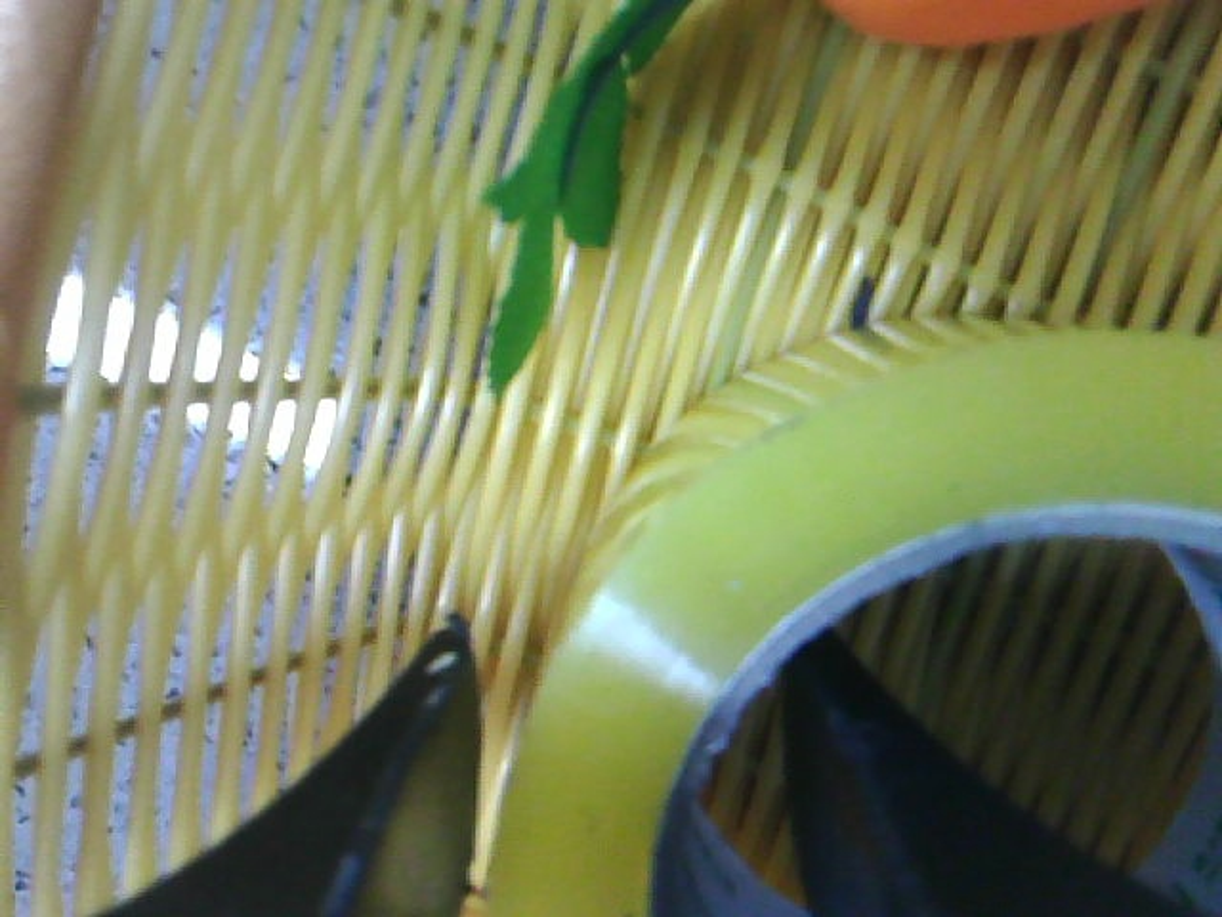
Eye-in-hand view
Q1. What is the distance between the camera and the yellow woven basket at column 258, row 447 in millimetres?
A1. 122

